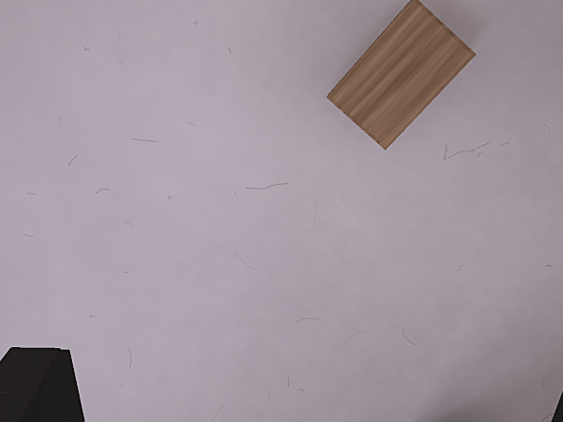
Determine the lateral and vertical displacement of the end effector required to align it with the block at (400, 73) in the gripper's own frame.
A) left: 33 mm, then up: 39 mm B) right: 33 mm, then down: 39 mm C) left: 33 mm, then down: 39 mm D) right: 33 mm, then up: 39 mm
D
The spot at (171, 169) on the left side of the tool?
A) Yes B) No
A
how far forward along the tool axis is the block at (400, 73) relative to the finger tips
A) 96 mm B) 136 mm
A
If we only count the gripper's forward direction, how far is the spot at (81, 60) from the fingertips?
A) 130 mm B) 61 mm C) 278 mm
A
In the end effector's frame, what displacement reaches the spot at (544, 134)?
A) left: 91 mm, then up: 15 mm, then forward: 105 mm B) right: 91 mm, then up: 15 mm, then forward: 105 mm
B
Aligning with the spot at (81, 60). Lateral correction? Vertical correction?
A) right: 85 mm, then up: 38 mm B) left: 85 mm, then up: 38 mm C) right: 85 mm, then down: 38 mm D) left: 85 mm, then down: 38 mm
B
Teleop check — nudging the hand 300 mm forward, would it still be short of the spot at (171, 169)?
A) Yes B) No
B
